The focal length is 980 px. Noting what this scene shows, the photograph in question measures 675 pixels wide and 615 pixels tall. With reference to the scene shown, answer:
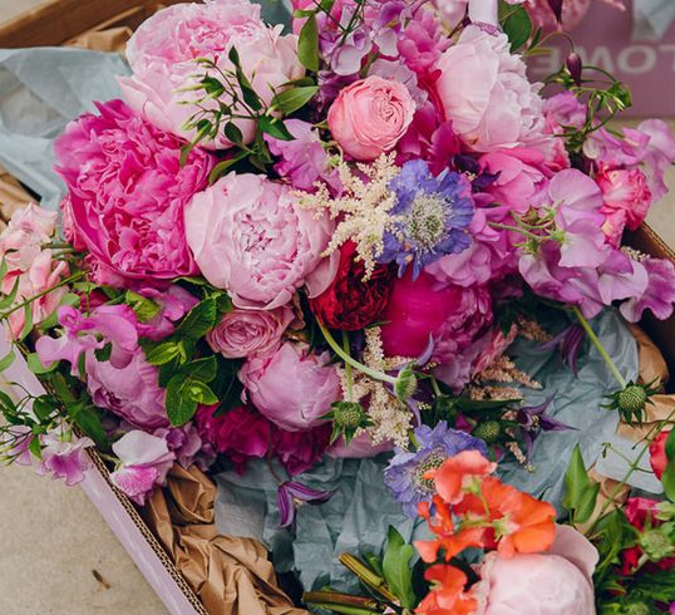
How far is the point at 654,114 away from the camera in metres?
1.18

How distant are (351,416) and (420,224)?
6.0 inches

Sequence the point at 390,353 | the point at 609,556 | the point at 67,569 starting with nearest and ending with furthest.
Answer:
the point at 609,556 < the point at 390,353 < the point at 67,569

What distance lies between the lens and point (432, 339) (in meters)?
0.69

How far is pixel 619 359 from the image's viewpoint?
0.81 m

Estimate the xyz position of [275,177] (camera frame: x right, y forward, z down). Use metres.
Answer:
(-0.04, 0.70, -0.09)

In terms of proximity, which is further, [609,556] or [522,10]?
[522,10]

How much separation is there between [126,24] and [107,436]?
468mm

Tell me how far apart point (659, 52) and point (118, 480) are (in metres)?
0.77

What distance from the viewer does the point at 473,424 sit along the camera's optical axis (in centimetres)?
76

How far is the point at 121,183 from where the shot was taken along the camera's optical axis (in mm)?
678

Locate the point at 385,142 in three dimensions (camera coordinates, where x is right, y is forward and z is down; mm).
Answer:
(32, 643, -110)

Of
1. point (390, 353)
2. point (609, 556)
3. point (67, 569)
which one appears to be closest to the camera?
point (609, 556)

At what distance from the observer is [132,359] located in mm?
709

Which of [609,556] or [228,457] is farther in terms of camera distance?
[228,457]

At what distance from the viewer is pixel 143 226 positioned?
673 millimetres

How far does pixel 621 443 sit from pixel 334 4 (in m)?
0.40

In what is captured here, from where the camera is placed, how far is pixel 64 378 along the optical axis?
2.44 feet

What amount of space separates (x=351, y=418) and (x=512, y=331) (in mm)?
176

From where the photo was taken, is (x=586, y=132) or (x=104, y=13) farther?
(x=104, y=13)

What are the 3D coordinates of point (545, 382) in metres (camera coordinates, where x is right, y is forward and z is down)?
(0.18, 0.83, 0.06)

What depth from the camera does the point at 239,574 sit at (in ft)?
2.52

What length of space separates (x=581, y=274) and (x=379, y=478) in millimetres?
241
